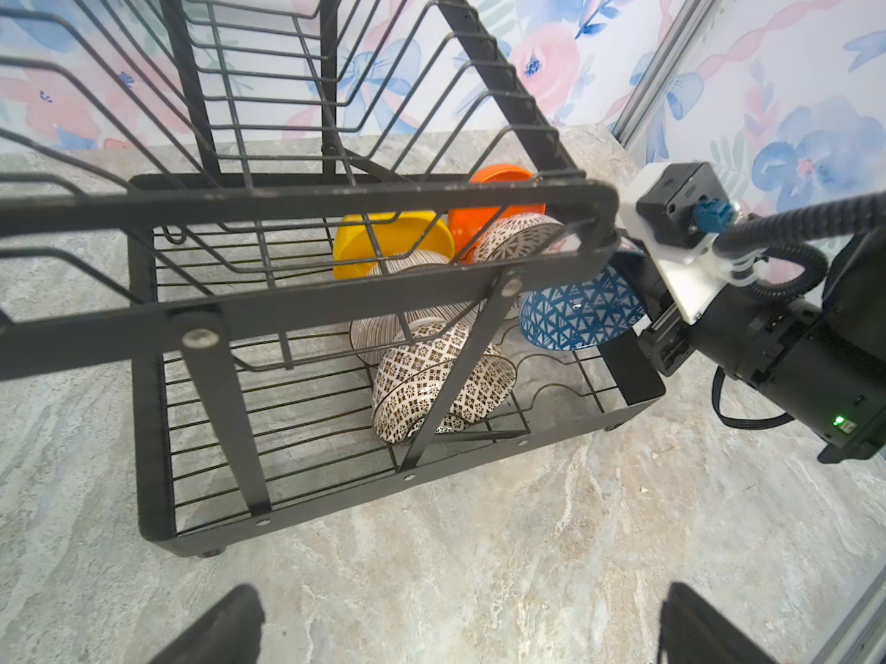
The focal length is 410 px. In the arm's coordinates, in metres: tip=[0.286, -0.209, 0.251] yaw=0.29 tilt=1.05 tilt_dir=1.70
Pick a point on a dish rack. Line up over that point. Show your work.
Dish rack: at (277, 214)
Spot straight below the gripper: (366, 637)
Gap right in the picture ~ -0.051 m
Gap up in the picture ~ 0.071 m
Picture right, in the arm's axes = (cos(yaw), sin(yaw)) = (cos(0.29), sin(0.29)) = (0.958, 0.286)
Picture up, in the arm's axes = (-sin(yaw), cos(yaw)) = (-0.286, 0.958)
Move = gap right * picture right + gap up * picture up = -0.051 * (0.958, 0.286) + 0.071 * (-0.286, 0.958) = (-0.069, 0.053) m
Target = tip + move = (0.286, -0.209) + (-0.069, 0.053) = (0.217, -0.156) m
Length of the move = sqrt((-0.069)**2 + 0.053**2) = 0.087 m
Lined up before moving (within 0.02 m)? 0.087 >= 0.02, so no
